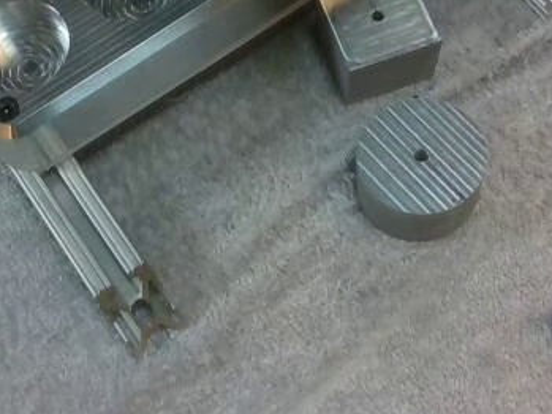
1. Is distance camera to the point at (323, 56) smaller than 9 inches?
no
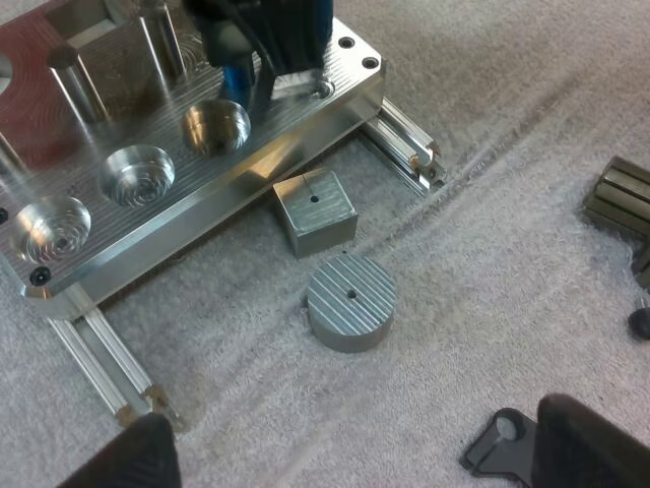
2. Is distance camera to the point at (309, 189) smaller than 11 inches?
no
